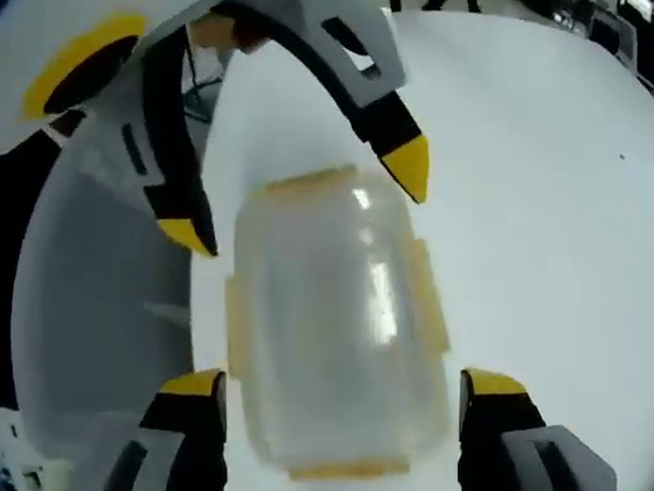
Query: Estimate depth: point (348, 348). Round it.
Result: Roughly 8 inches from the viewpoint.
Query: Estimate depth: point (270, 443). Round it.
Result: Roughly 7 inches from the viewpoint.
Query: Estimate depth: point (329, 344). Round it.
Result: Roughly 8 inches from the viewpoint.
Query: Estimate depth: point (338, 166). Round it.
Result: Roughly 10 inches from the viewpoint.
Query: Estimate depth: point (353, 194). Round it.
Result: Roughly 10 inches from the viewpoint.
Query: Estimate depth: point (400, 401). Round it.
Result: Roughly 7 inches from the viewpoint.
